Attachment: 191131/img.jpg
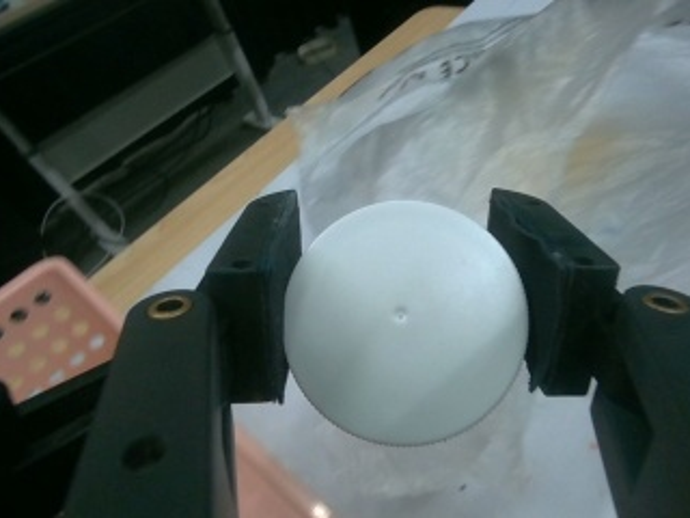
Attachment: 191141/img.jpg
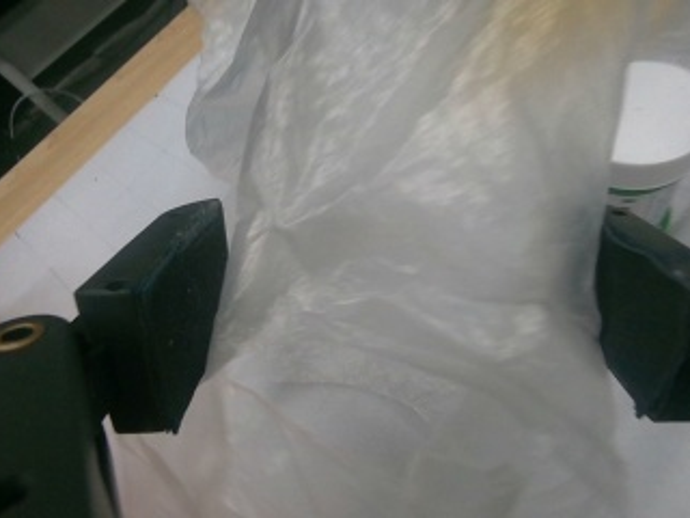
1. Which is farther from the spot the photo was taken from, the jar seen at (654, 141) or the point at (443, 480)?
the point at (443, 480)
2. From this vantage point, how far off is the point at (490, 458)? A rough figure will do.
about 146 millimeters
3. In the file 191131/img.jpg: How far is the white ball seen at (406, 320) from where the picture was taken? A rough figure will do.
about 87 millimeters
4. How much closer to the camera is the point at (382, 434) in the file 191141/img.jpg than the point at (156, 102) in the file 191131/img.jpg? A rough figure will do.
1481 millimeters
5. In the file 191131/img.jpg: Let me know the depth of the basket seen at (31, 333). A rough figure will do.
about 285 millimeters
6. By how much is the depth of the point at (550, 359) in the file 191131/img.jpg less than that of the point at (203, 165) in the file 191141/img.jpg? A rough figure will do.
179 millimeters
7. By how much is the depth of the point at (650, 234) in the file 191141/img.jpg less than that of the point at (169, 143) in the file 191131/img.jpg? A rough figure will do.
1853 millimeters
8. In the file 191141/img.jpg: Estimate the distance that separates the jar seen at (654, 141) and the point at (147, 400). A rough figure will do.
about 139 millimeters
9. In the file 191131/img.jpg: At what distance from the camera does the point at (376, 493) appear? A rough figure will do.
about 224 millimeters
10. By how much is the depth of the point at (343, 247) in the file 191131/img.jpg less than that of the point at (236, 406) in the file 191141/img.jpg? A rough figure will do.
94 millimeters
